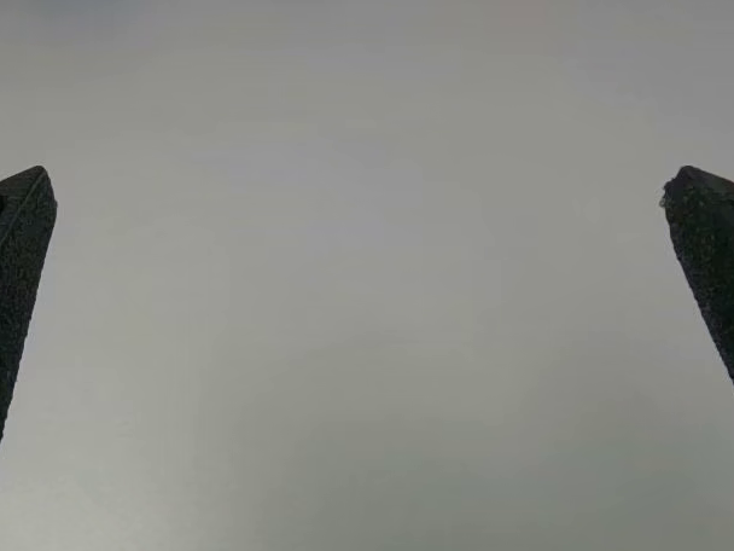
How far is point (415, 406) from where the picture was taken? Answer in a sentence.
The distance between the lens and point (415, 406) is 25.3 cm.
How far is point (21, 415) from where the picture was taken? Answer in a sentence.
The distance between the lens and point (21, 415) is 24.5 cm.
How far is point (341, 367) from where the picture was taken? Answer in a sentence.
The distance between the lens and point (341, 367) is 26.3 cm.
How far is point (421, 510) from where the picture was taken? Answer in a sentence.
The distance between the lens and point (421, 510) is 22.9 cm.
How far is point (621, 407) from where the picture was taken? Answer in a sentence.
The distance between the lens and point (621, 407) is 25.6 cm.
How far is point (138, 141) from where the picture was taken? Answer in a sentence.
The distance between the lens and point (138, 141) is 34.7 cm.
